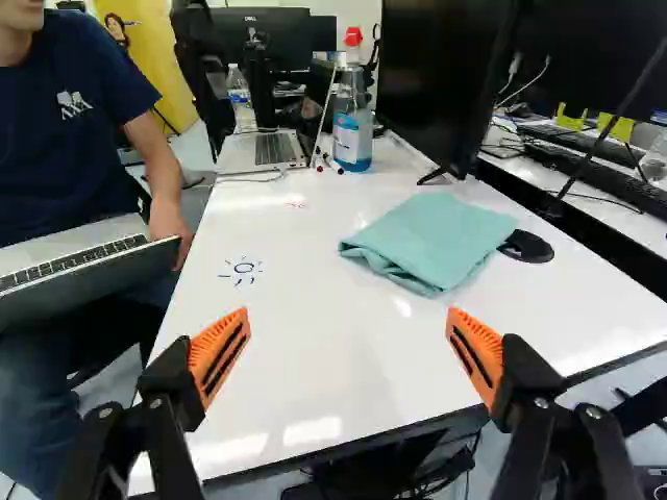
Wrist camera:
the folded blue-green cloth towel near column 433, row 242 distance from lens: 36.7 cm
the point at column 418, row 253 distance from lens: 34.4 cm
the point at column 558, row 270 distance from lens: 34.5 cm
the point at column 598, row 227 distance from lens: 43.2 cm
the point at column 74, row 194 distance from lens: 45.6 cm
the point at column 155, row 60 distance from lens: 291.8 cm
